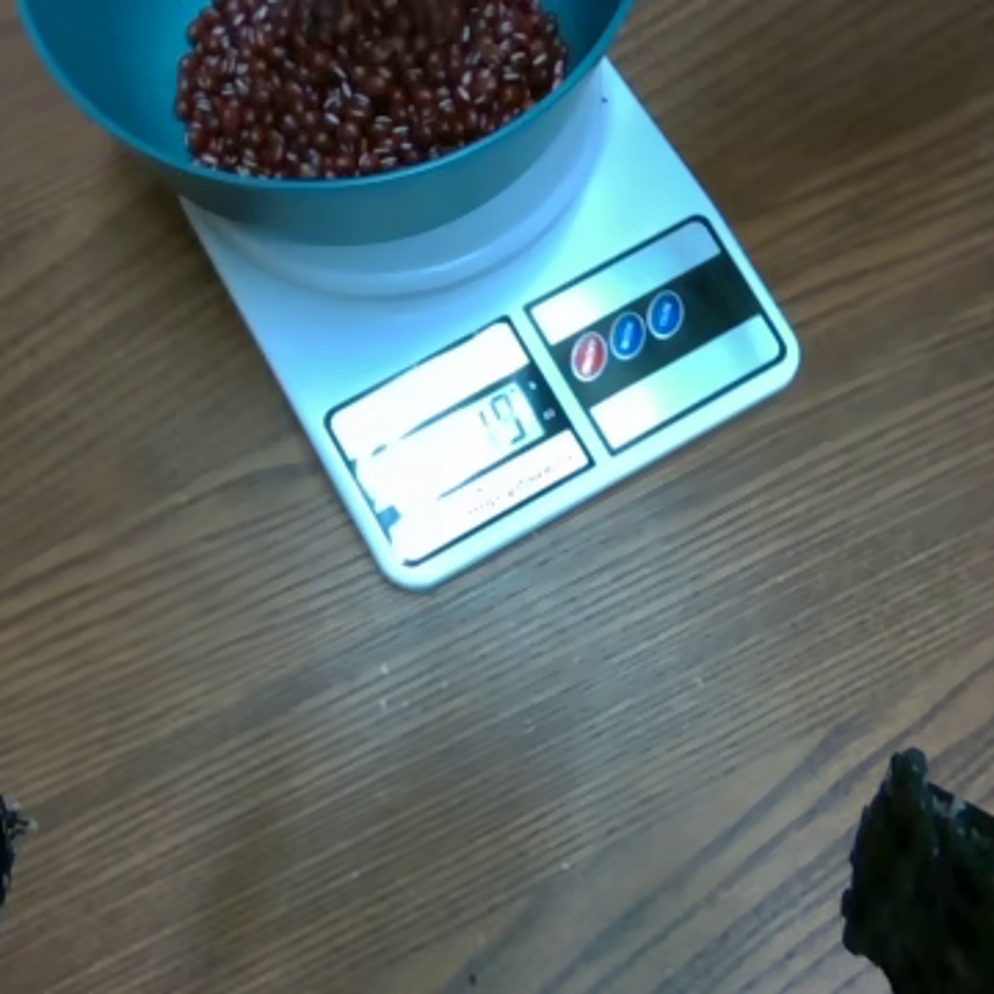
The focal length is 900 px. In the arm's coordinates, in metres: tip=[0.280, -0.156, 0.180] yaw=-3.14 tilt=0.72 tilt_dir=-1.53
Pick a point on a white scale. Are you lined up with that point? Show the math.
White scale: at (506, 354)
Going straight down, the gripper lands at: (462, 770)
Error right in the image ~ 0.014 m
Error up in the image ~ 0.127 m
Image right, in the arm's axes = (cos(yaw), sin(yaw)) = (cos(-3.14), sin(-3.14)) = (-1.000, -0.002)
Image up, in the arm's axes = (-sin(yaw), cos(yaw)) = (0.002, -1.000)
Move = error right * image right + error up * image up = 0.014 * (-1.000, -0.002) + 0.127 * (0.002, -1.000) = (-0.014, -0.127) m
Goal = tip + move = (0.280, -0.156) + (-0.014, -0.127) = (0.266, -0.283) m
Length of the move = sqrt((-0.014)**2 + (-0.127)**2) = 0.128 m
Lined up (within 0.02 m)? 0.128 >= 0.02, so no
